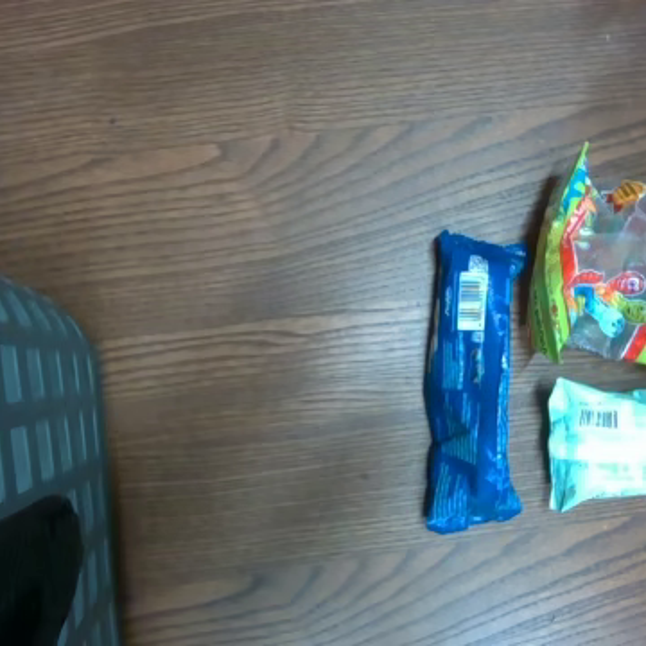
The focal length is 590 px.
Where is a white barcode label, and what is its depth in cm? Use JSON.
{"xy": [471, 280], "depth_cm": 36.3}
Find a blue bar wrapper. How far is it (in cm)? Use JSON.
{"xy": [474, 499], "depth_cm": 35.4}
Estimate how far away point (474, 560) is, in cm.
38.2
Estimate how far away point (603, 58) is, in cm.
40.7
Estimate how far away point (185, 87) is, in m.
0.39
